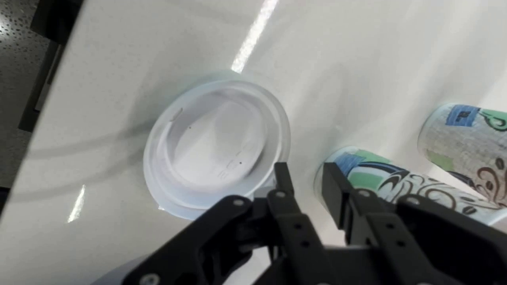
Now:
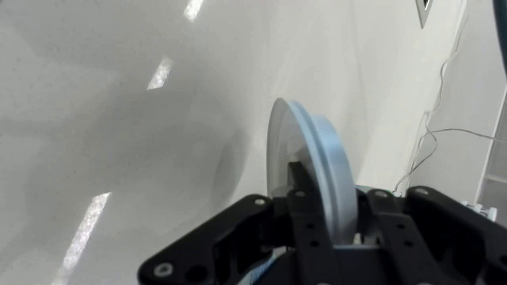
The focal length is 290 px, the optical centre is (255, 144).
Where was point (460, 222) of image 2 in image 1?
on the gripper
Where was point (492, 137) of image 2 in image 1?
out of view
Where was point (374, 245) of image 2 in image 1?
on the gripper
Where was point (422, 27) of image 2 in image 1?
out of view
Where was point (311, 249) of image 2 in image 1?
on the gripper
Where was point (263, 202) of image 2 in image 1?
on the gripper
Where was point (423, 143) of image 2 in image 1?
out of view
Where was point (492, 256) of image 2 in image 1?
on the gripper
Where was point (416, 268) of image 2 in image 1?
on the gripper
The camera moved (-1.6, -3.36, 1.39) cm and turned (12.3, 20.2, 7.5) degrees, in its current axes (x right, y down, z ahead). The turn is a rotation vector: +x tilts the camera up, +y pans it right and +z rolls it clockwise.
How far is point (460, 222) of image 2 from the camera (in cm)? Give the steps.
In image 1: it moves with the camera, so can't triangulate
Estimated depth ≈ 10.4 cm
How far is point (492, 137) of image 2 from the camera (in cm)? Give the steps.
In image 1: out of view, so can't triangulate
Estimated depth ≈ 48.9 cm
